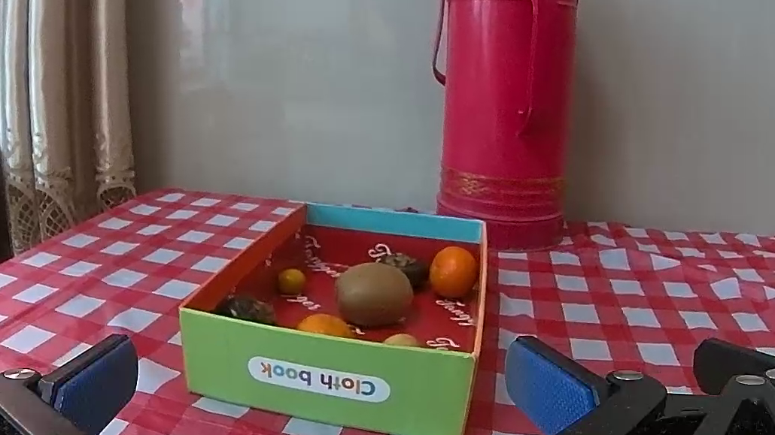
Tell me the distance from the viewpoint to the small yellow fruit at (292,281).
I'd estimate 45cm.
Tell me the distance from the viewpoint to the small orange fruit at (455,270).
I'd estimate 44cm.
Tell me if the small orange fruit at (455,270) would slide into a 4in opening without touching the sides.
yes
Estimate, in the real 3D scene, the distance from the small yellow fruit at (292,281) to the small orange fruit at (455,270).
I'd say 13cm.
